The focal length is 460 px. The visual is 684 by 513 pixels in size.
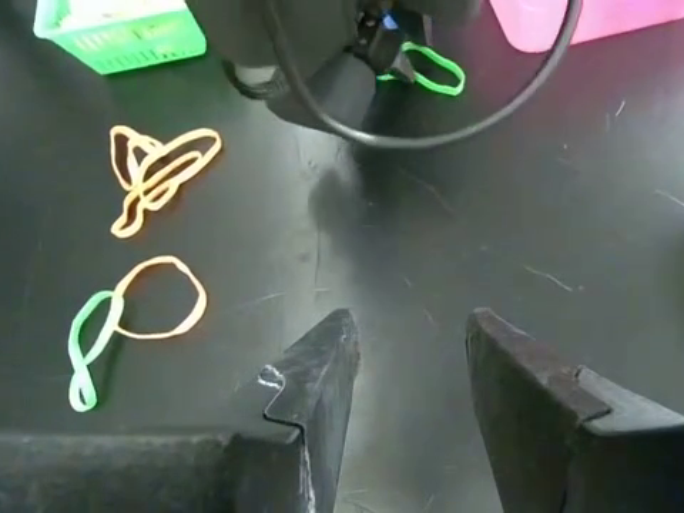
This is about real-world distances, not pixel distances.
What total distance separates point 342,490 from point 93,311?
0.644 ft

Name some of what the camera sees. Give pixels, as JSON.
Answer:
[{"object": "green band", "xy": [429, 70]}]

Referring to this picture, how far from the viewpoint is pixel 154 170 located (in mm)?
346

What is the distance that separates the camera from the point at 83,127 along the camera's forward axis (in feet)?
1.228

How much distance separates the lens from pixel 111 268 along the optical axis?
324 millimetres

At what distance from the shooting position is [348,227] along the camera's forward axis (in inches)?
12.15

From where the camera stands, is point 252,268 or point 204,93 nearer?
point 252,268

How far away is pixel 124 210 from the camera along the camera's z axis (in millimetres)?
335

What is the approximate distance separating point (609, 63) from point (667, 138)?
0.072 meters

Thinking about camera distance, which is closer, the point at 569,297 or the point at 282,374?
the point at 282,374

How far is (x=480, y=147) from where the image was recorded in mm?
315

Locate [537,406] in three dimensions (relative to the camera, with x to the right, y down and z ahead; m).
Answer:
(0.029, 0.022, 0.067)

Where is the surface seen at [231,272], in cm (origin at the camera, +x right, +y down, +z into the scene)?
(-7.2, 1.1, 31.0)

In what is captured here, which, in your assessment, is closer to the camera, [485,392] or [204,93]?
[485,392]

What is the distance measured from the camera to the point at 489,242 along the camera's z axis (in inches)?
11.42

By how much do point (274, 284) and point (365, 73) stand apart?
140 mm

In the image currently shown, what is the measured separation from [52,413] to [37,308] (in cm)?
7.2

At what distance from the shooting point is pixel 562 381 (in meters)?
0.068
